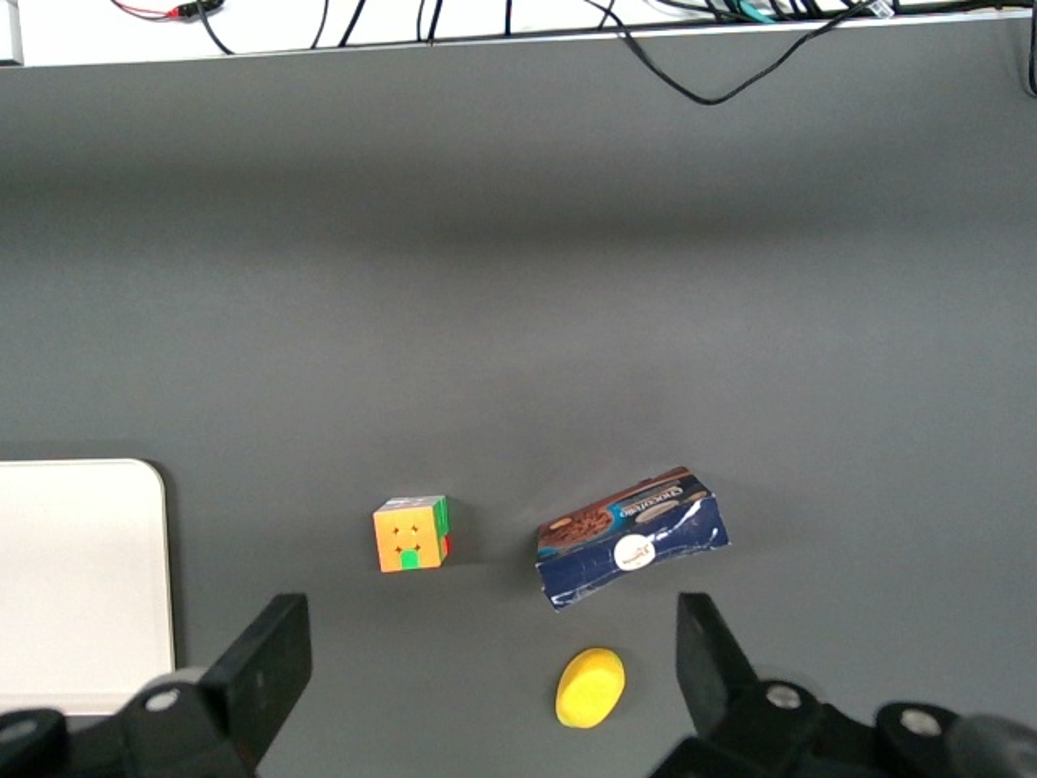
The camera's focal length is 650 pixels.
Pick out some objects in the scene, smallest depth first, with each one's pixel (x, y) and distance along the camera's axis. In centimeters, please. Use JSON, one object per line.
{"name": "blue cookie box", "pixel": [569, 577], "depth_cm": 52.5}
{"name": "rubik's cube", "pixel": [412, 534], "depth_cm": 56.9}
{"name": "yellow lemon", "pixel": [592, 684], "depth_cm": 60.5}

